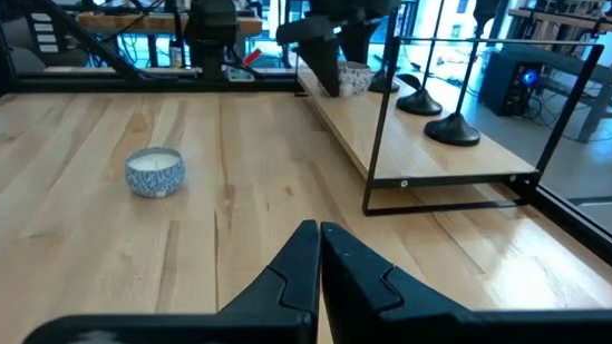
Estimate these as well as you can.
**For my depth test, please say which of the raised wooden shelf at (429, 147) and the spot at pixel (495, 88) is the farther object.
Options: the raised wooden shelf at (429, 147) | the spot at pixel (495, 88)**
the spot at pixel (495, 88)

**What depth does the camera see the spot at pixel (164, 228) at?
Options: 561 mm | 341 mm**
341 mm

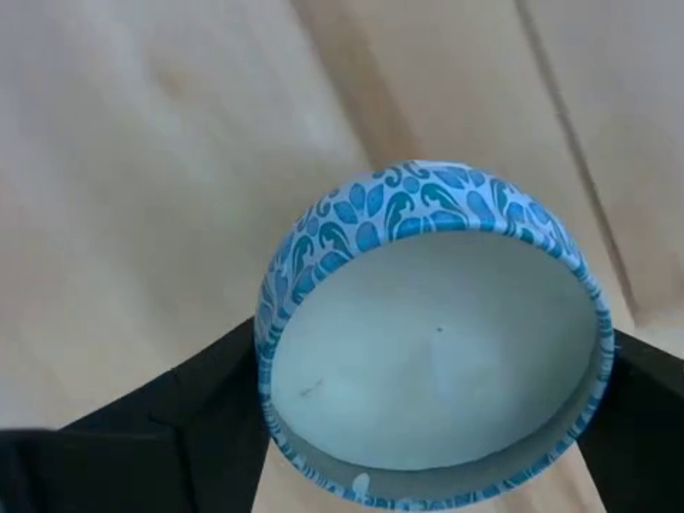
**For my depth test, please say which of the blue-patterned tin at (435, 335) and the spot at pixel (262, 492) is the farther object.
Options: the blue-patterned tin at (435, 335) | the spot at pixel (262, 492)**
the spot at pixel (262, 492)

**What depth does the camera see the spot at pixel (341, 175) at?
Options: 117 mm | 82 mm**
117 mm

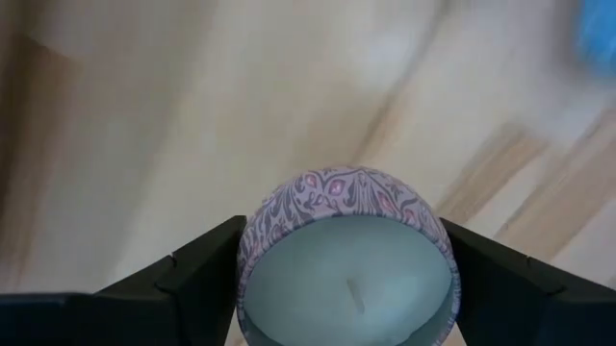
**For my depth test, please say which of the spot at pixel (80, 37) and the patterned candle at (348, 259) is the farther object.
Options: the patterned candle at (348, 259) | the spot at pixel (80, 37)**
the spot at pixel (80, 37)

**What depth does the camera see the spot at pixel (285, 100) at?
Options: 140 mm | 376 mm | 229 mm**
140 mm

